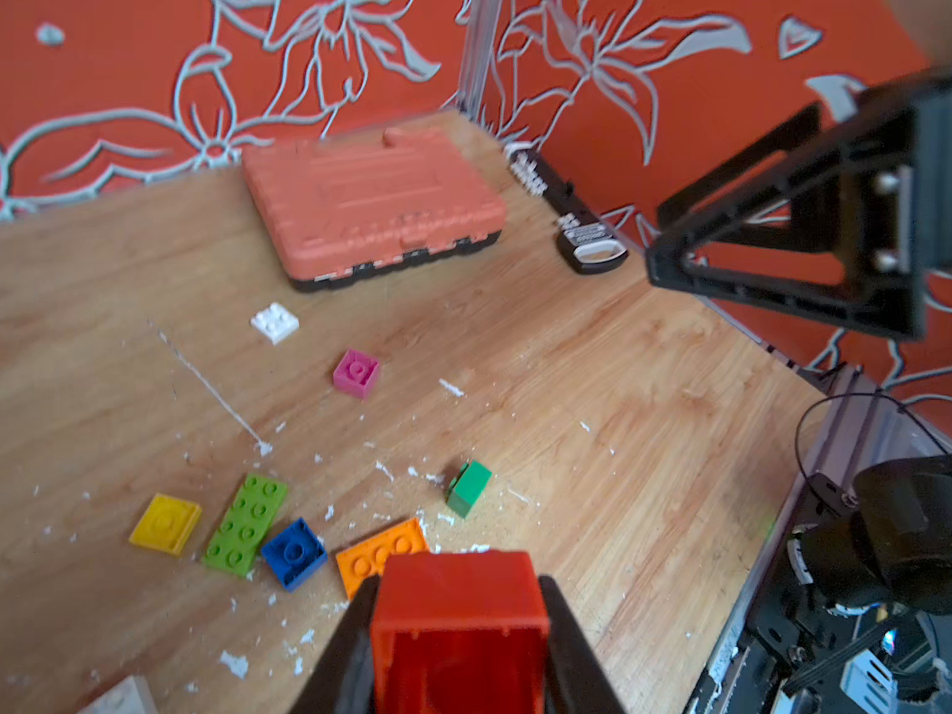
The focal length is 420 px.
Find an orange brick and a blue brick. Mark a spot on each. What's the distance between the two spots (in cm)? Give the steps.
Orange brick: pixel (363, 561), depth ≈ 30.8 cm
Blue brick: pixel (292, 553), depth ≈ 29.7 cm
Gap across the image ≈ 4.8 cm
Depth gap = 30.8 - 29.7 = 1.1 cm
Distance = √(gap across the image² + depth gap²) = √(4.8² + 1.1²) = 4.9 cm
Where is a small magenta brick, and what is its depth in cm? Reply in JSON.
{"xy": [354, 377], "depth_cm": 38.1}
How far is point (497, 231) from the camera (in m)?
0.526
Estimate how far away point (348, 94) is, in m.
0.643
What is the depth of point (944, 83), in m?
0.112
